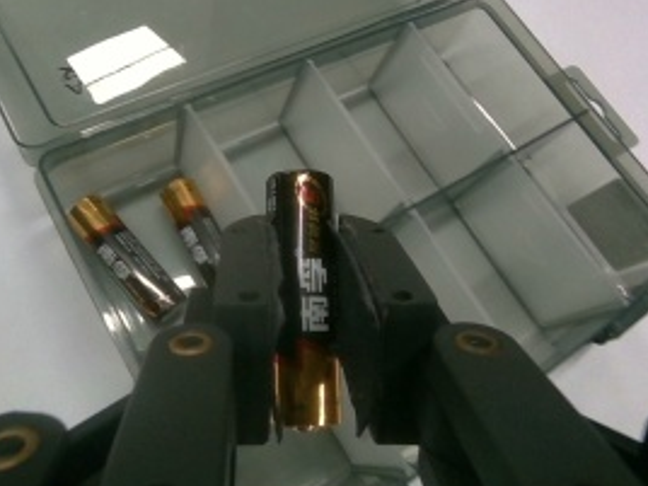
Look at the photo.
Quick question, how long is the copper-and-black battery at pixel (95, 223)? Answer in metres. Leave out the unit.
0.05
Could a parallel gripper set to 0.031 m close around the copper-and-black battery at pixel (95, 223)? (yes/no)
yes
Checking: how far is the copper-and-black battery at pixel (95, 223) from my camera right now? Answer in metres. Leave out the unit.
0.17
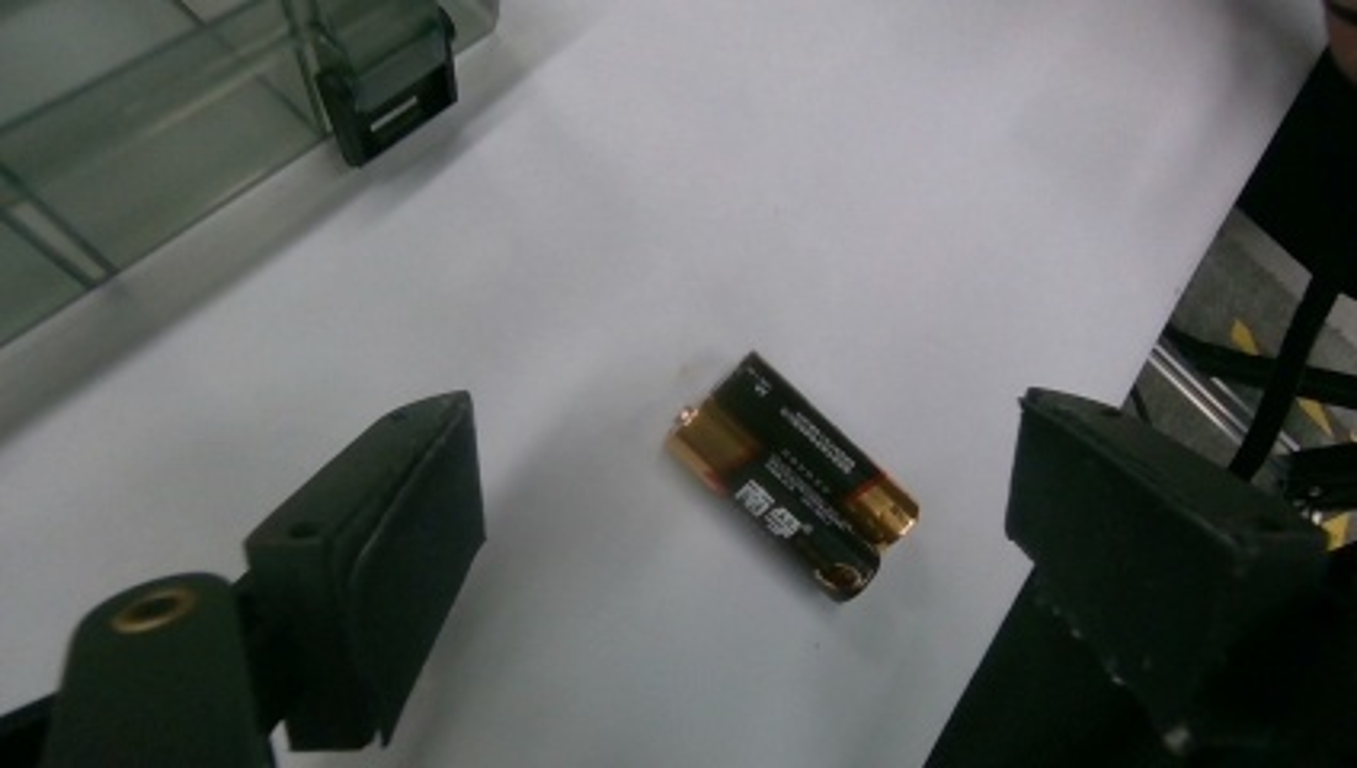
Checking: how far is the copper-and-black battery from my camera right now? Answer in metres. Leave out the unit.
0.14
